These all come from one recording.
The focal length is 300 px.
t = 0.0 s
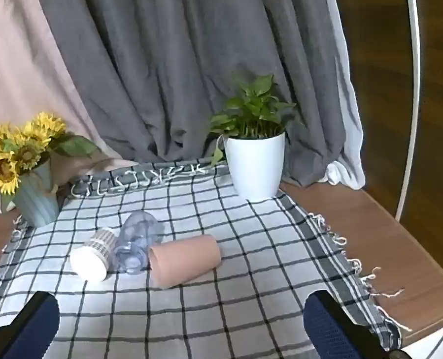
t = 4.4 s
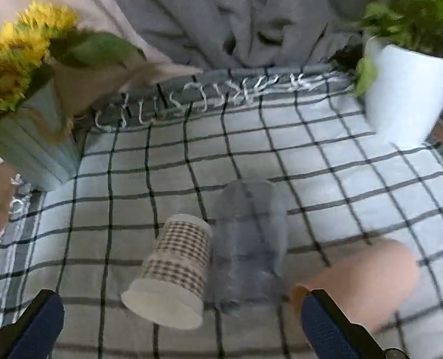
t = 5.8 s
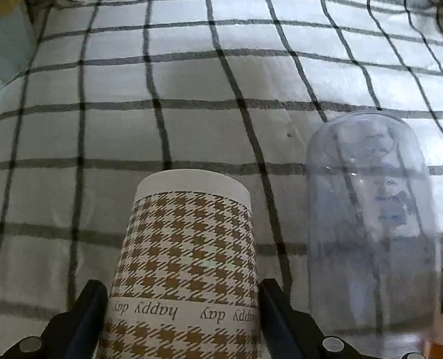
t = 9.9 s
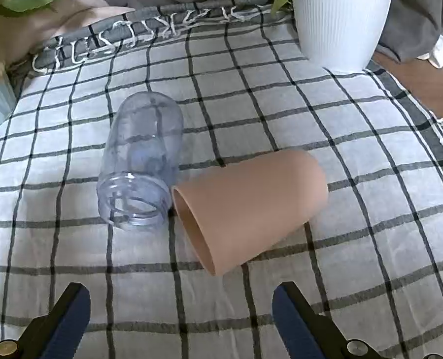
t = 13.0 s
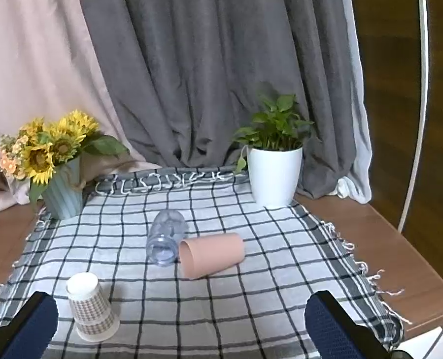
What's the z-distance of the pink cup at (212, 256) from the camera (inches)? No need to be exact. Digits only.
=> 20
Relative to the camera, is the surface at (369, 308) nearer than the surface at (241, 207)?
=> yes
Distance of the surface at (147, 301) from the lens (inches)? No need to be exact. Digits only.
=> 19
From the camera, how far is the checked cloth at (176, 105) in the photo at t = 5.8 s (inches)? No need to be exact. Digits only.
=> 8
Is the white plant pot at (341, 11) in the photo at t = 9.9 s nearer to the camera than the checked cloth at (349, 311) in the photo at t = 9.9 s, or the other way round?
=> checked cloth
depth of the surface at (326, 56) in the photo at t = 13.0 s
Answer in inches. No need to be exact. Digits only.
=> 27
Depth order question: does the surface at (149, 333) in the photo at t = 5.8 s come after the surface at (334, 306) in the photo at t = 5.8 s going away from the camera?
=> no
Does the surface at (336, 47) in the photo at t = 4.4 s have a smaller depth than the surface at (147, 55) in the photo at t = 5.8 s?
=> no
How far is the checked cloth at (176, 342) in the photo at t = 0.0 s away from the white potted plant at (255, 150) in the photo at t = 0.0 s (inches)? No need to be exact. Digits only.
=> 16
